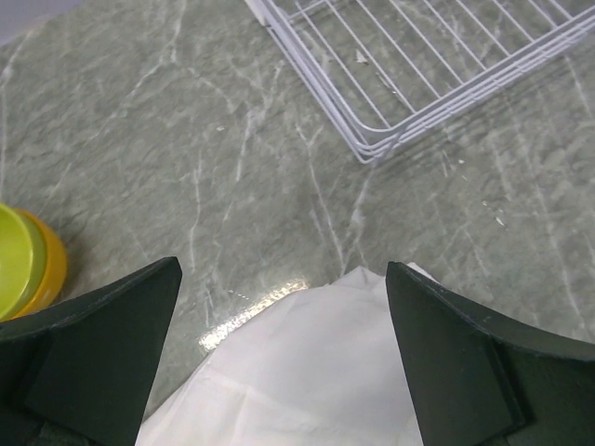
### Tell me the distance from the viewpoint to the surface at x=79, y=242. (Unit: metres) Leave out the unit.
0.384

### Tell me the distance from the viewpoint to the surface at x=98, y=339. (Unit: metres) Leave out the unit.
0.091

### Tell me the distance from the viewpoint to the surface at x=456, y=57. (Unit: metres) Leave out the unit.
0.399

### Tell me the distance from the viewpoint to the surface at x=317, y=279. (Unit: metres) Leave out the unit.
0.350

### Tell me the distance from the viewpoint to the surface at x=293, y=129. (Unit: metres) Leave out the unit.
0.394

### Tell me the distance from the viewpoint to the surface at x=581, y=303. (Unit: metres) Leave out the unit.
0.322

